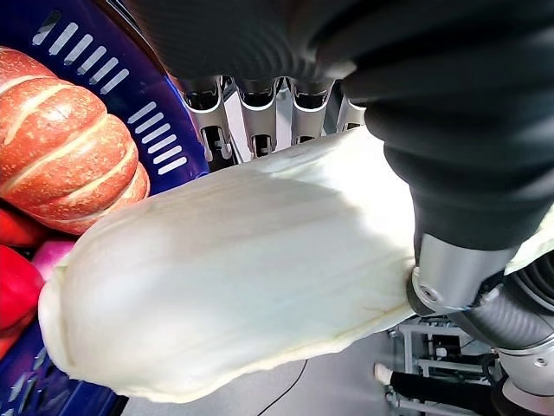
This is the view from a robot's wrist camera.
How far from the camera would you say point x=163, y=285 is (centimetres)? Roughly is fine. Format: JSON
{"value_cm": 11}

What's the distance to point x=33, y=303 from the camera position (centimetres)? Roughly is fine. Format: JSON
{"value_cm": 28}

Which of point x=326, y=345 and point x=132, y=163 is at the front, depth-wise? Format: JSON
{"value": "point x=326, y=345"}

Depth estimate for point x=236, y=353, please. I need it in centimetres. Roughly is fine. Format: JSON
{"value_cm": 11}

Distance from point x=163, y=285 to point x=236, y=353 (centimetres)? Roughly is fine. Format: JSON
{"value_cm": 4}

